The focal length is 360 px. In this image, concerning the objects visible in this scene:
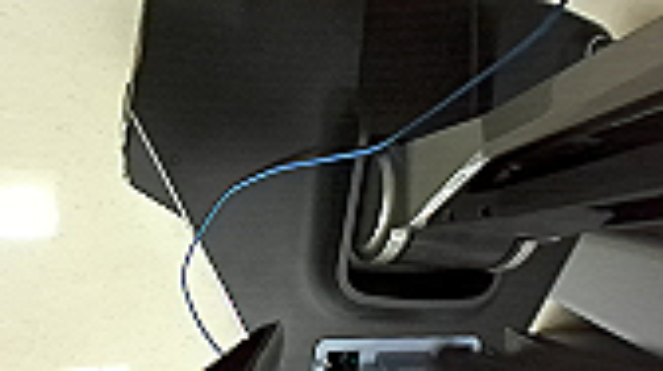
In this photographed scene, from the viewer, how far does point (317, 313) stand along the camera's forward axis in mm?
376

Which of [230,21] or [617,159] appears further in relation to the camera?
[230,21]

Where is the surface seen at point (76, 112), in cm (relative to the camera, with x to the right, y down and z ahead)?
(-42.4, -12.2, 59.6)

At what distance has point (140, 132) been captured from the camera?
35.0 centimetres

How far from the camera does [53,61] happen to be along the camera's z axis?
22.84 inches

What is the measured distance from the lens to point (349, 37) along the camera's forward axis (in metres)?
0.409

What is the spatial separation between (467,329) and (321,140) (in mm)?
299

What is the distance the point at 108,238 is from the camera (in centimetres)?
62.9

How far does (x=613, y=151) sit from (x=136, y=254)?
68.9 centimetres

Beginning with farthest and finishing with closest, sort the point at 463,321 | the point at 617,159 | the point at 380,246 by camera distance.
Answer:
1. the point at 463,321
2. the point at 380,246
3. the point at 617,159

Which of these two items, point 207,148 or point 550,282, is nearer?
point 207,148

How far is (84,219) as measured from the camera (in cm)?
61.6

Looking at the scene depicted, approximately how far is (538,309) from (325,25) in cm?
46.9

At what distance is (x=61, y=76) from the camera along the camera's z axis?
58.5 centimetres

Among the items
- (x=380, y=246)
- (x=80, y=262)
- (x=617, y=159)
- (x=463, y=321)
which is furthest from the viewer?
(x=80, y=262)

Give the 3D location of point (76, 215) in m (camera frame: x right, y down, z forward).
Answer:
(-0.436, 0.051, 0.613)

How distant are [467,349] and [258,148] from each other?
1.159 ft

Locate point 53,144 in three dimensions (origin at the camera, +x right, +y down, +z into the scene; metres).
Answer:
(-0.460, -0.069, 0.592)

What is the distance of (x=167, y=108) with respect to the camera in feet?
1.191

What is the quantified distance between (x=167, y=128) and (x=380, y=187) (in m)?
0.222

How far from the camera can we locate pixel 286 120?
1.280 feet

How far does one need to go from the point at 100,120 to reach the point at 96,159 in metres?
0.067

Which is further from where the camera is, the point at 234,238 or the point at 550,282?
the point at 550,282
